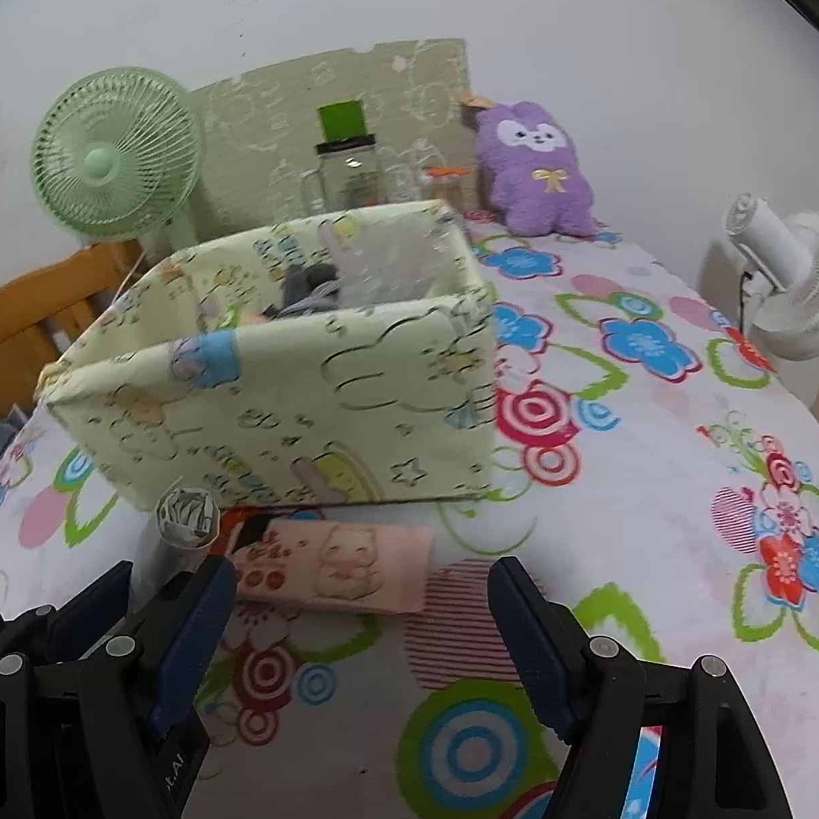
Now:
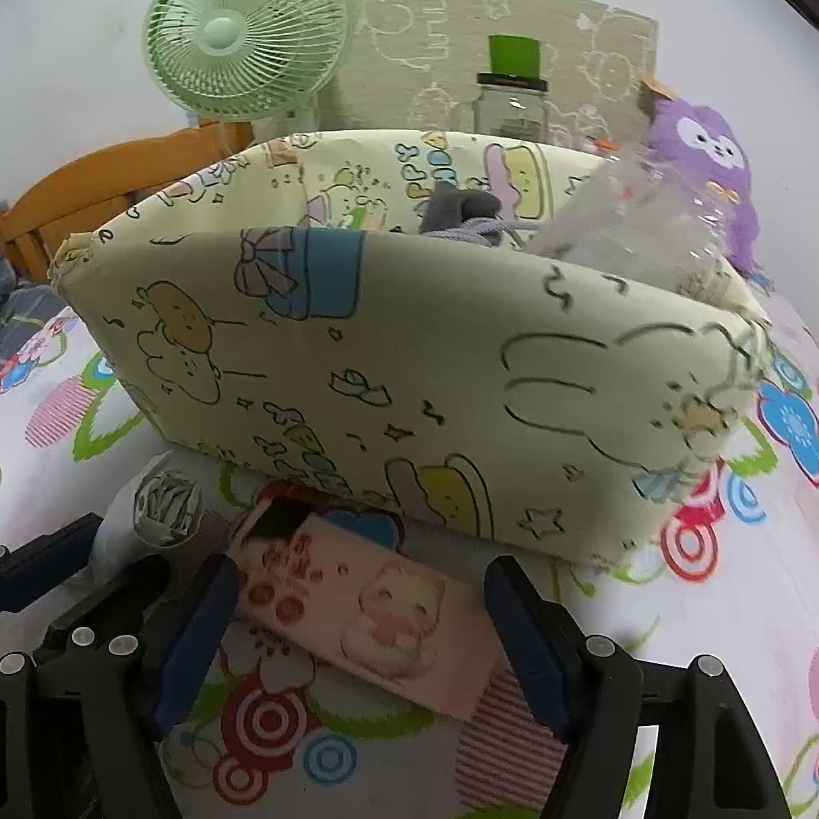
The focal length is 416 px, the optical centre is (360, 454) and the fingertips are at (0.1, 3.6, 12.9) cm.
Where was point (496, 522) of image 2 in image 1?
[379, 483]
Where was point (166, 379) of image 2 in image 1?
[137, 450]
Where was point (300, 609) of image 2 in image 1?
[282, 577]
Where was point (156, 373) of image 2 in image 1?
[128, 449]
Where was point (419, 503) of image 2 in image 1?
[324, 488]
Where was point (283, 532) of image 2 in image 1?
[256, 537]
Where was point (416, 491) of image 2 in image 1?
[318, 479]
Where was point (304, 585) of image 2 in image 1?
[280, 561]
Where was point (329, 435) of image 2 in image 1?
[250, 458]
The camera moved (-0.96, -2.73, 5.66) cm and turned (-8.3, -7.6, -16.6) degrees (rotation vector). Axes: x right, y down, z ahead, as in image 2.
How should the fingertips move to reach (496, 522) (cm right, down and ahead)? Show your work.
Match in image 1: (379, 483)
Lens distortion: small
With the camera's turn undone = (379, 483) rotated by (8.3, 7.6, 16.6) degrees = (434, 436)
Disparity in y = 436 - 522 = -86 px
Pixels from centre = 436 - 454 = -18 px
Depth = (focal length * move down - pixels from centre * move ahead) / disparity = (416 * (-2.73) - (-18) * 5.66) / (-86) = (-1135.68 - (-101.88)) / (-86) = -1033.8 / (-86) = 12.0 cm
Right of the camera ≈ 4.1 cm
Down from the camera ≈ 2.1 cm
Offset = (right, down, depth) - fingertips = (4.1, 2.1, 12.0) - (0.1, 3.6, 12.9) = (4.0, -1.5, -0.9) cm
Would the fingertips close on that exact spot? maybe
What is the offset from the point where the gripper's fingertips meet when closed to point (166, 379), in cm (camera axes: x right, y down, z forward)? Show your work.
Match in image 1: (137, 450)
Lens distortion: too large to triangulate
Depth ≈ 12.0 cm
Right of the camera ≈ -6.1 cm
Down from the camera ≈ -2.4 cm
Offset = (right, down, depth) - fingertips = (-6.1, -2.4, 12.0) - (0.1, 3.6, 12.9) = (-6.2, -6.0, -0.9) cm
Would the fingertips close on that exact spot? no
